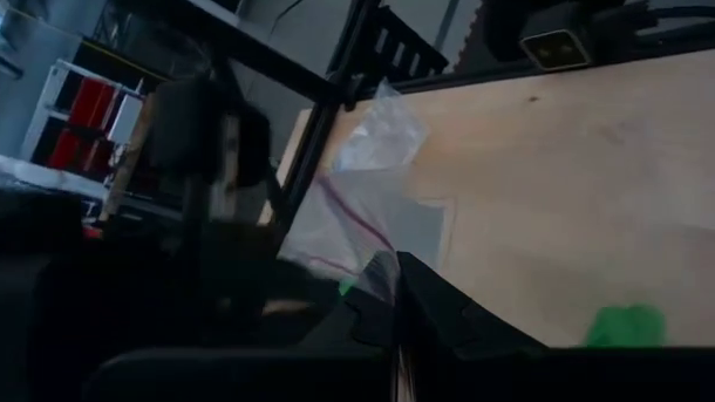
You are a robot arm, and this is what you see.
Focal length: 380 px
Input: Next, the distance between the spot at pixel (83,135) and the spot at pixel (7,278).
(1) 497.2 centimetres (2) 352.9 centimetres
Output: (2)
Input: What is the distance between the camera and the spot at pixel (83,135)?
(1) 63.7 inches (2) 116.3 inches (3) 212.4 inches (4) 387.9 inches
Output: (2)
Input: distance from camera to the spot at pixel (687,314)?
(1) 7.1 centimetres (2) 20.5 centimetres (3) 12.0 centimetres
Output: (2)
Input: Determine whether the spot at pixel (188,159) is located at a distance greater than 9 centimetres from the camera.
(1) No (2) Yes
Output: (2)
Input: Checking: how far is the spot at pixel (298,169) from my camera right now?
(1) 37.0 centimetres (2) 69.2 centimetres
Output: (2)
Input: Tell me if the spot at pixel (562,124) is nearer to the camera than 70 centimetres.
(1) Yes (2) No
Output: (1)
